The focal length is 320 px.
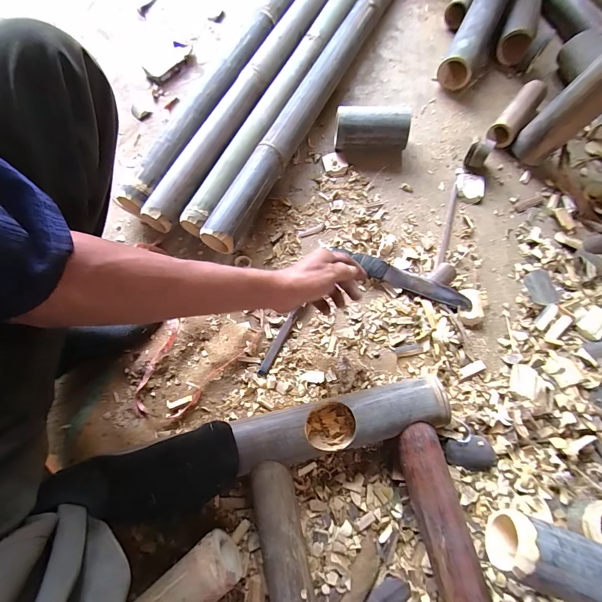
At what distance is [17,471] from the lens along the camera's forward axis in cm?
29.6

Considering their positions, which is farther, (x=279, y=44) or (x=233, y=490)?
(x=279, y=44)

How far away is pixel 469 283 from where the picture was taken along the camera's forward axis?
58.5 centimetres

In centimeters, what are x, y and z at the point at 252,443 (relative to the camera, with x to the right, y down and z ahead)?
(-6.6, 19.6, 44.3)

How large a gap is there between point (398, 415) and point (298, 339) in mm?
201

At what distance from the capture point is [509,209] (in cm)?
62.7

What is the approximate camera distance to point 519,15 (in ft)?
2.258

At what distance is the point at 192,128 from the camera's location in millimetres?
623

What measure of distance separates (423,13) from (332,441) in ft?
3.365

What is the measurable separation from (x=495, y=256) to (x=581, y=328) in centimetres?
17.8

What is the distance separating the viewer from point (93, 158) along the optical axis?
12.90 inches

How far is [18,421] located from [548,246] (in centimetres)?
81.7

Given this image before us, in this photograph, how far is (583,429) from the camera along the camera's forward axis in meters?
0.488

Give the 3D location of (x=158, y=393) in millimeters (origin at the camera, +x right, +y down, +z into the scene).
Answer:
(-232, 151, 528)

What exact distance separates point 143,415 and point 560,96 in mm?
891

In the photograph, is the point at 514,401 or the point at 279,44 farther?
the point at 279,44

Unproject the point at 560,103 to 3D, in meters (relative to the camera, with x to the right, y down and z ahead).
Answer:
(0.453, -0.343, 0.563)

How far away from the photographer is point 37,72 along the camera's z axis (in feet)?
0.959

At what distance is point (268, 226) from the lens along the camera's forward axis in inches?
24.67

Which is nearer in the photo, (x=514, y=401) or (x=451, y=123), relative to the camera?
(x=514, y=401)

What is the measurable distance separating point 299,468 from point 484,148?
0.660m

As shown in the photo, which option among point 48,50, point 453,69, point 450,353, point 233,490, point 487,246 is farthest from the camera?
point 453,69

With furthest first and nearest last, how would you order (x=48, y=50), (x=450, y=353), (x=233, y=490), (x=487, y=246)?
(x=487, y=246) → (x=450, y=353) → (x=233, y=490) → (x=48, y=50)
